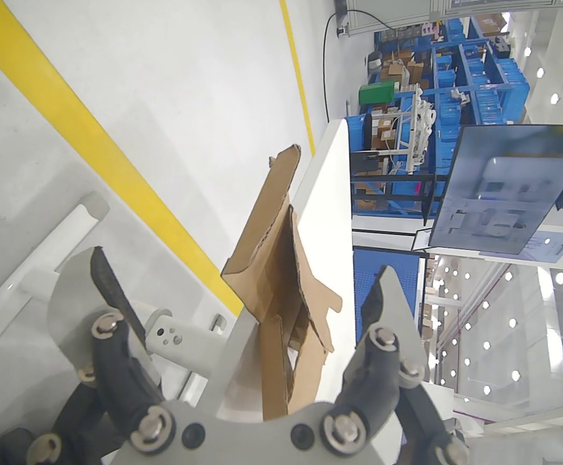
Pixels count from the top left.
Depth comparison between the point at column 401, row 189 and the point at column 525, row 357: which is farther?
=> the point at column 525, row 357
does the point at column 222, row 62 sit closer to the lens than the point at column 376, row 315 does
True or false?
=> false
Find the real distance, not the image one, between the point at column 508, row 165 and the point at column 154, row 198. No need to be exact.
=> ~241 cm
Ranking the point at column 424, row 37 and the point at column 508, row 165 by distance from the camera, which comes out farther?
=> the point at column 424, row 37
